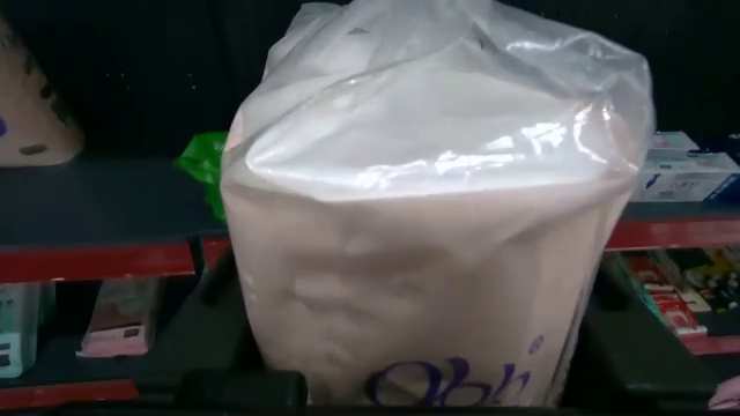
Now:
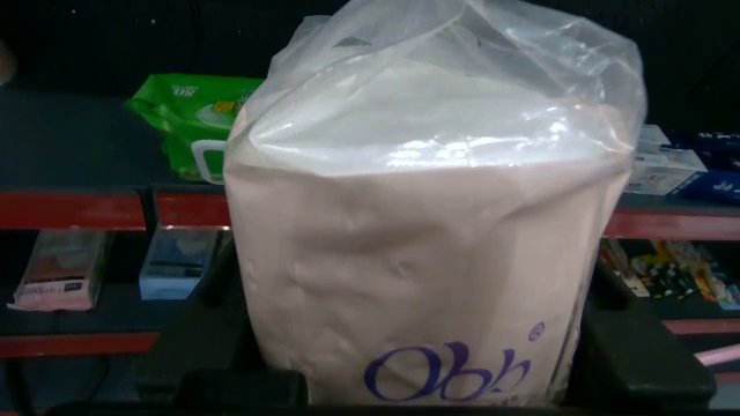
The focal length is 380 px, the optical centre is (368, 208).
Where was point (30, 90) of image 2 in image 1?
[95, 158]
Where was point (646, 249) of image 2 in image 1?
[701, 258]
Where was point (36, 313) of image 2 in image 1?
[100, 360]
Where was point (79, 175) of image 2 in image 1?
[136, 228]
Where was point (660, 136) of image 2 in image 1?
[687, 142]
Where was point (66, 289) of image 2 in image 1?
[125, 335]
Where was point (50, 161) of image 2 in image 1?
[112, 218]
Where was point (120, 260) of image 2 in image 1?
[172, 305]
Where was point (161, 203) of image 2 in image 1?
[207, 248]
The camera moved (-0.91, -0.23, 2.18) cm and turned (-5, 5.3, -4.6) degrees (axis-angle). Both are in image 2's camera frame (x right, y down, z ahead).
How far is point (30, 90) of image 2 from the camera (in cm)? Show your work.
Same point in image 1: (95, 158)
Lens distortion: small
With the camera's turn undone = (95, 158) rotated by (5, -5.3, 4.6) degrees = (39, 93)
Shift in x = 39 - 30 = 9 px, too small to triangulate
Depth ≈ 42.3 cm
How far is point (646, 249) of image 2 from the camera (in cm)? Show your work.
Same point in image 1: (701, 258)
Lens distortion: small
With the camera's turn undone = (701, 258) rotated by (5, -5.3, 4.6) degrees = (637, 245)
Shift in x = 637 - 646 = -9 px, too small to triangulate
Depth ≈ 96.4 cm
